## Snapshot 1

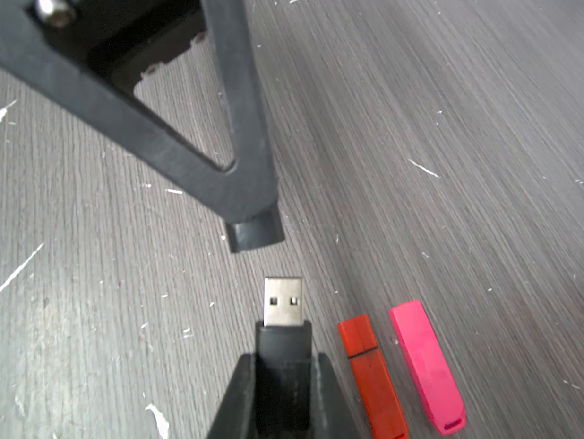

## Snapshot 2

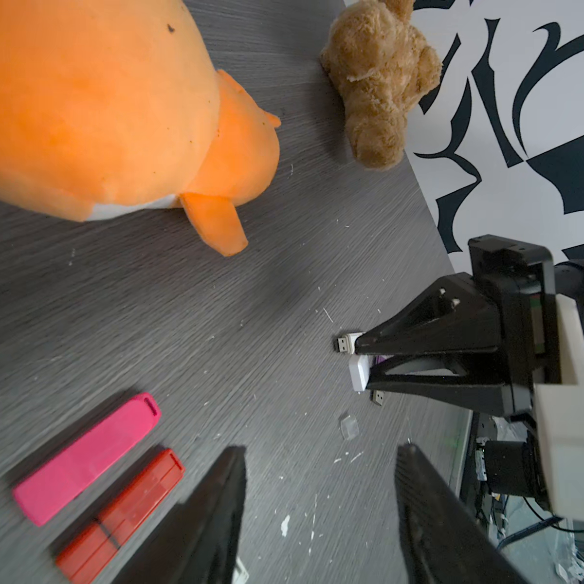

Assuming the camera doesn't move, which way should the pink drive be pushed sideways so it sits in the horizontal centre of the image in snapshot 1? left
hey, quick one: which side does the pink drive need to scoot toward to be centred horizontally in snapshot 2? right
